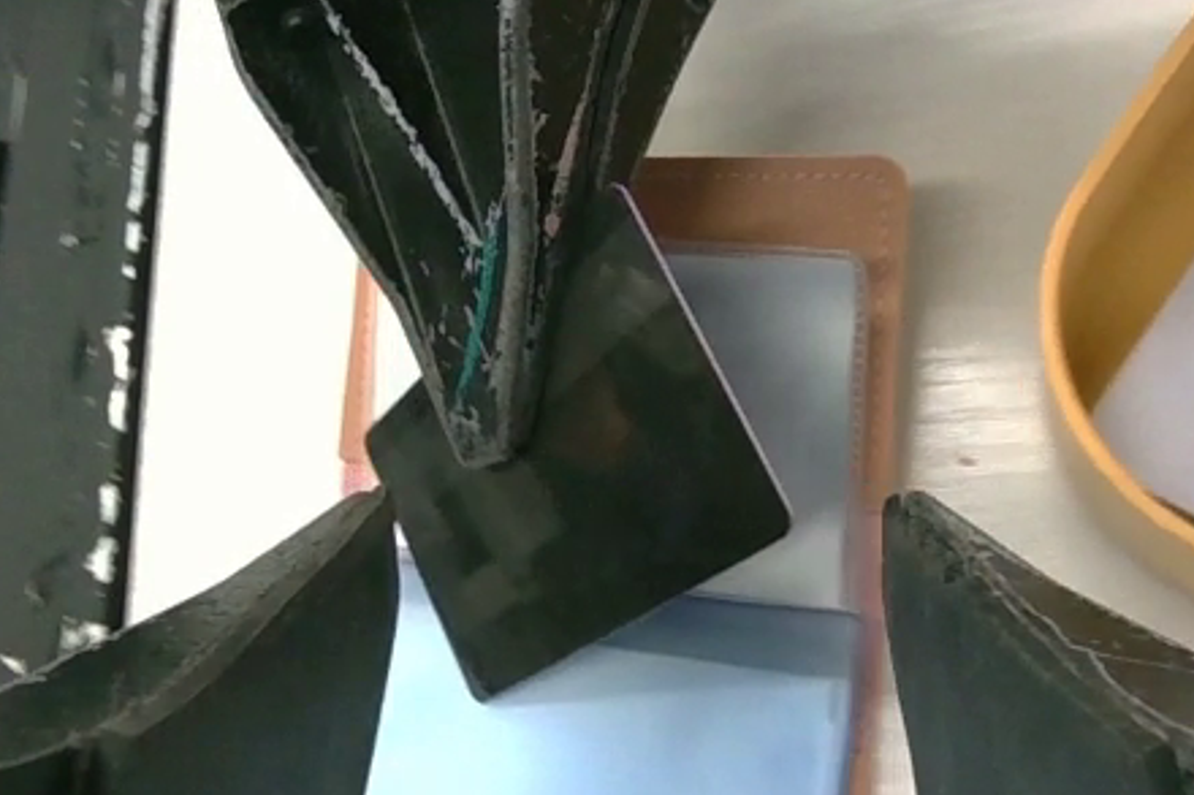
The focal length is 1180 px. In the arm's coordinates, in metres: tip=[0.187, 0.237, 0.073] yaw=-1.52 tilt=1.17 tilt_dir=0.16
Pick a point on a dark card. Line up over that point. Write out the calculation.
Dark card: pixel (563, 538)
Spot straight below the gripper: (660, 528)
Gap right in the image ~ -0.018 m
Gap up in the image ~ 0.001 m
Image right, in the arm's axes = (cos(yaw), sin(yaw)) = (cos(-1.52), sin(-1.52)) = (0.051, -0.999)
Image up, in the arm's axes = (-sin(yaw), cos(yaw)) = (0.999, 0.051)
Move = gap right * image right + gap up * image up = -0.018 * (0.051, -0.999) + 0.001 * (0.999, 0.051) = (0.000, 0.018) m
Goal = tip + move = (0.187, 0.237) + (0.000, 0.018) = (0.187, 0.255) m
Length of the move = sqrt(0.000**2 + 0.018**2) = 0.018 m
Lined up to begin with (within 0.02 m)? 0.018 < 0.02, so yes
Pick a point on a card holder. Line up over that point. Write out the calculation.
Card holder: pixel (777, 229)
Spot straight below the gripper: (660, 528)
Gap right in the image ~ 0.015 m
Gap up in the image ~ 0.052 m
Image right, in the arm's axes = (cos(yaw), sin(yaw)) = (cos(-1.52), sin(-1.52)) = (0.051, -0.999)
Image up, in the arm's axes = (-sin(yaw), cos(yaw)) = (0.999, 0.051)
Move = gap right * image right + gap up * image up = 0.015 * (0.051, -0.999) + 0.052 * (0.999, 0.051) = (0.053, -0.012) m
Goal = tip + move = (0.187, 0.237) + (0.053, -0.012) = (0.240, 0.225) m
Length of the move = sqrt(0.053**2 + (-0.012)**2) = 0.054 m
Lined up to begin with (within 0.02 m)? 0.054 >= 0.02, so no
